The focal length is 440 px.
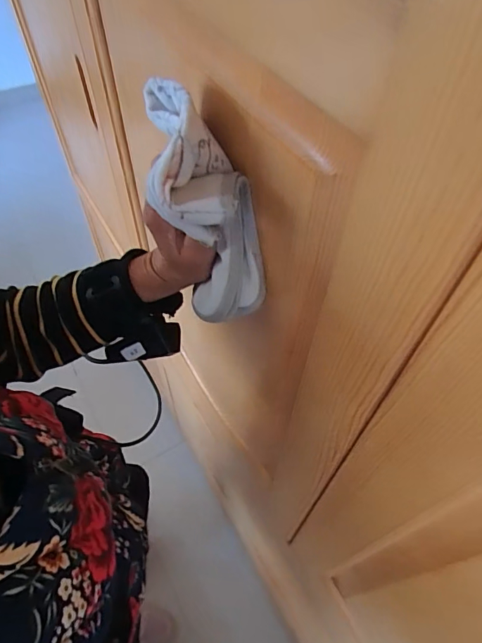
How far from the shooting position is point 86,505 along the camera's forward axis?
0.295m

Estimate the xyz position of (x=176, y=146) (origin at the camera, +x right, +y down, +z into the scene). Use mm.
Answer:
(-36, -98, 242)

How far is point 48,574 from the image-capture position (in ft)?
0.796

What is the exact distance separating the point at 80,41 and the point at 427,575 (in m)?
0.595

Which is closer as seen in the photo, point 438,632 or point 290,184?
point 290,184

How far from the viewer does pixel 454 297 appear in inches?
6.43

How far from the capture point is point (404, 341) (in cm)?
20.1

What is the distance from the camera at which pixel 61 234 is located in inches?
88.45

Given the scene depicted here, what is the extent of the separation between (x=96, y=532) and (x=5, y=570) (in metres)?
0.089

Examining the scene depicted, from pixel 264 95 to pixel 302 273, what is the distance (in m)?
0.108

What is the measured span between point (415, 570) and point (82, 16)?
0.577m

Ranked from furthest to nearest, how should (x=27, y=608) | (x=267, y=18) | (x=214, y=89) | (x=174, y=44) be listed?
(x=174, y=44) → (x=214, y=89) → (x=27, y=608) → (x=267, y=18)

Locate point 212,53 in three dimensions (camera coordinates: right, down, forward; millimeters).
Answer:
(-17, -160, 257)

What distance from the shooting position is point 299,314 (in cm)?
32.8

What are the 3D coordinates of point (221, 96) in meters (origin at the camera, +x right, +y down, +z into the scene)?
(-0.012, -0.143, 0.275)

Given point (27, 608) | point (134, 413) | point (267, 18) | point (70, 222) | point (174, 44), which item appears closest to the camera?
point (267, 18)

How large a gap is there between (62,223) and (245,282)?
7.020ft

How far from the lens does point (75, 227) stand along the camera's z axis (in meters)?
2.215

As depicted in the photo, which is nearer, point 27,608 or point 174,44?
point 27,608

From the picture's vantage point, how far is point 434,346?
0.601ft

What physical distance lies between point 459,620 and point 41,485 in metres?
0.278

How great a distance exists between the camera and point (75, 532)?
0.277 metres

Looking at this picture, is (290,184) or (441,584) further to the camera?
(441,584)
